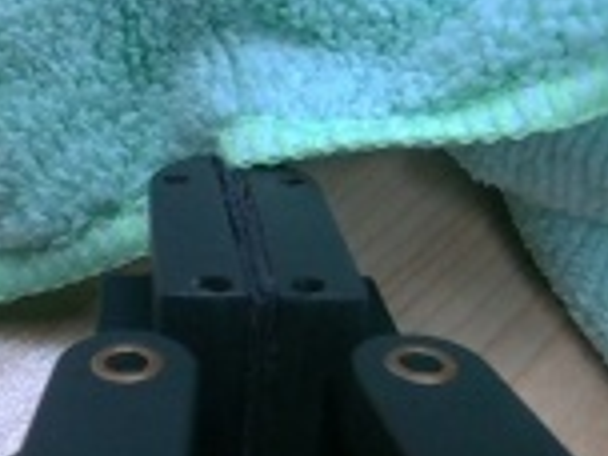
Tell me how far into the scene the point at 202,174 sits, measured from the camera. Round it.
About 10 cm
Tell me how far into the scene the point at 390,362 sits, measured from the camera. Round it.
About 8 cm
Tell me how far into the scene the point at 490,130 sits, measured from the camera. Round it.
About 10 cm
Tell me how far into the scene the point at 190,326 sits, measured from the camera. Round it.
About 8 cm
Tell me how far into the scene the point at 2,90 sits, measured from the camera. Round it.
About 10 cm
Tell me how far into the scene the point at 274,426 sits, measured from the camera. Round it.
About 8 cm
